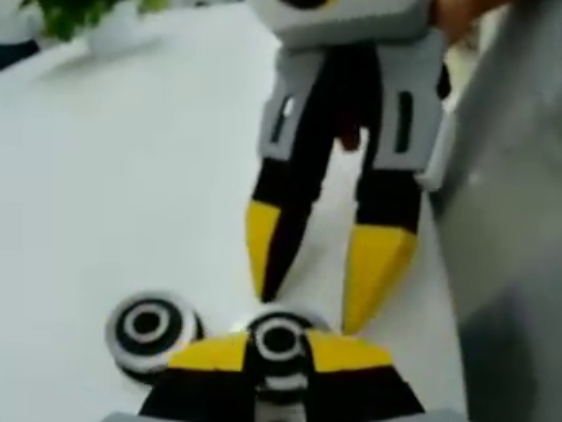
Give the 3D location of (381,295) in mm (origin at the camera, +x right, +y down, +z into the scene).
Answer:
(40, 34, 132)

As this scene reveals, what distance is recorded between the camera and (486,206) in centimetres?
21.3

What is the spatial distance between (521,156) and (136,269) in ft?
0.826

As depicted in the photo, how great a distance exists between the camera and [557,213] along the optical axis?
0.513 ft

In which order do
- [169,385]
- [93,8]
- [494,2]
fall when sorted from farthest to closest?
[93,8] → [494,2] → [169,385]

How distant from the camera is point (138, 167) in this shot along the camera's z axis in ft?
0.909

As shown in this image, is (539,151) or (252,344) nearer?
(252,344)

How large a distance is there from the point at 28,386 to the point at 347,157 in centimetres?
27.0

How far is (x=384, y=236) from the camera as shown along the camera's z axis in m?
0.128

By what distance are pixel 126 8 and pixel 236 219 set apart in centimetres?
68.2

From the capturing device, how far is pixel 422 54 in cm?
12.6

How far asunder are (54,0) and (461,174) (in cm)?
81.1

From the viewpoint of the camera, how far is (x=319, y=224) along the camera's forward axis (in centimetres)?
21.6

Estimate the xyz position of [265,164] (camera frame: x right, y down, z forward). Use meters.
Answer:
(-0.008, -0.023, 0.170)

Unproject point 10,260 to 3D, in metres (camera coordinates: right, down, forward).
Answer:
(-0.186, 0.041, 0.187)

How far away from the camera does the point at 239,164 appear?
275 millimetres

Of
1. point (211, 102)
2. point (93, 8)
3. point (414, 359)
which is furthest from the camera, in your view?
point (93, 8)

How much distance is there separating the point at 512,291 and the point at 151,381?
19.9 centimetres

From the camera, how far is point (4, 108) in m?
0.467

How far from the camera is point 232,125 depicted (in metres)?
0.335

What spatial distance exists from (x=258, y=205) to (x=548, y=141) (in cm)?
18.2

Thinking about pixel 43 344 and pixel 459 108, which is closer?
pixel 43 344

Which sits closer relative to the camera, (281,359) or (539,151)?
(281,359)
